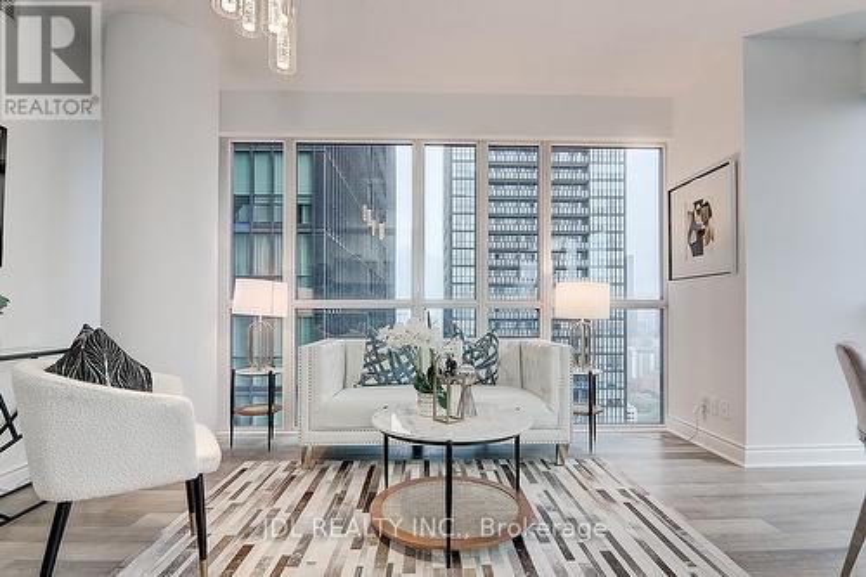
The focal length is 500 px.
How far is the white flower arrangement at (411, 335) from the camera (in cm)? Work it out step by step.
Opposite edges: (378, 332), (442, 334)
True span: about 30.8 cm
Span in the image = sqrt((442 - 378)^2 + (334 - 332)^2) = 64 px
Depth = focal length * true span / span in the image = 500 * 30.8 / 64 = 240.6 cm
